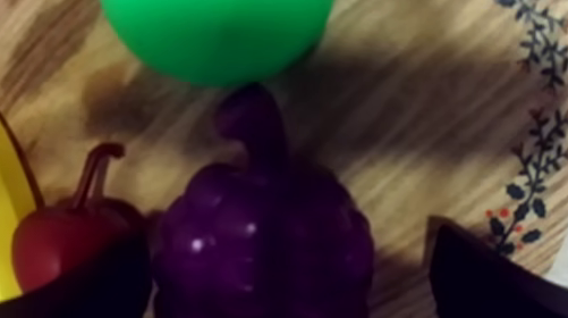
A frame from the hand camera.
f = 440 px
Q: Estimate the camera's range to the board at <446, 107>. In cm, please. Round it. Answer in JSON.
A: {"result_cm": 14}
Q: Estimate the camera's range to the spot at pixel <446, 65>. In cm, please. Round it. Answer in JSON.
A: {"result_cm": 14}
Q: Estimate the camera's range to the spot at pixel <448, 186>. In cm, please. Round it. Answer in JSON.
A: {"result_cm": 15}
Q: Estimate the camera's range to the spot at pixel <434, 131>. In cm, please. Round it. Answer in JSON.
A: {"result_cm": 14}
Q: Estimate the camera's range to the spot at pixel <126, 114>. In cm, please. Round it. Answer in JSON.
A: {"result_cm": 16}
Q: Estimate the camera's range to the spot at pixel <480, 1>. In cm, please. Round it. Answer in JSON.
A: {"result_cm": 13}
